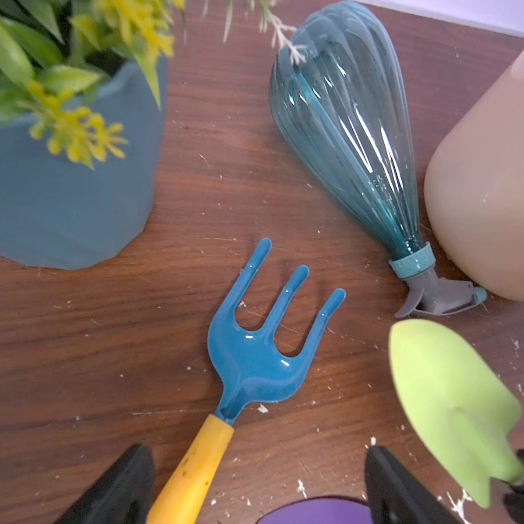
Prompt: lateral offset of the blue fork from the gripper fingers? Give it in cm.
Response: right by 0.5

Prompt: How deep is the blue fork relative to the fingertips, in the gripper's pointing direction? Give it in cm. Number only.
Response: 8.0

